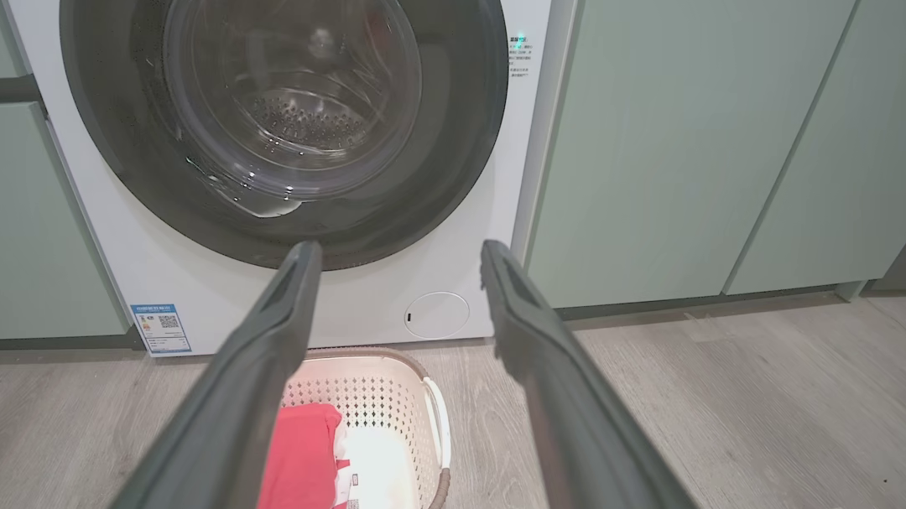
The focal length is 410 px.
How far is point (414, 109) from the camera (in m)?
0.522
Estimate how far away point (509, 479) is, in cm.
56.2
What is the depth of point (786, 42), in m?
0.548
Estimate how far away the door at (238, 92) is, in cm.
45.3
